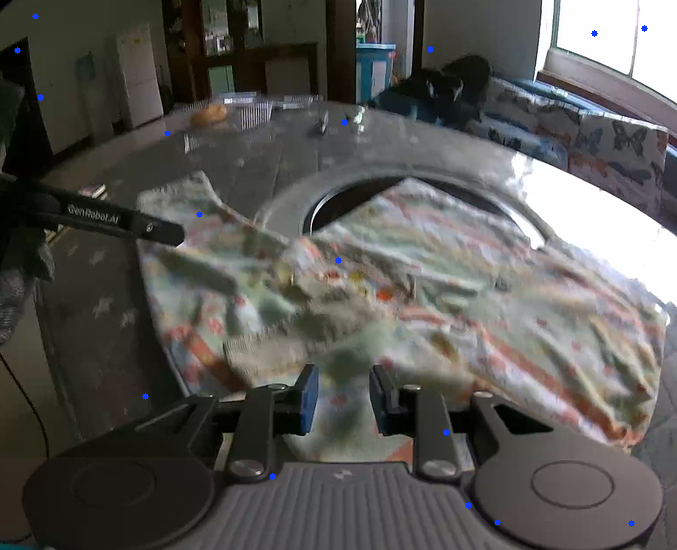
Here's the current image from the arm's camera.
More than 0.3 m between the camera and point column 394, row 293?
No
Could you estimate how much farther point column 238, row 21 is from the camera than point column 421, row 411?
Along the optical axis, point column 238, row 21 lies beyond point column 421, row 411 by 2.495 m.
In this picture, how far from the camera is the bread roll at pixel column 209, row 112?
The camera's distance to the bread roll at pixel column 209, row 112 comes out to 0.620 m.
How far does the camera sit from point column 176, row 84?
The scene depth at point column 176, row 84 is 3.454 m.
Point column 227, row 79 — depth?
In this image, the depth of point column 227, row 79 is roughly 3.262 m.
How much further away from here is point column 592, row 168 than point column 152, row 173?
Subtracting the depth of point column 152, row 173 from that of point column 592, row 168 gives 0.803 m.
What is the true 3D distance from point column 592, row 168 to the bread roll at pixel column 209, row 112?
The vector from point column 592, row 168 to the bread roll at pixel column 209, row 112 has a length of 1.736 m.
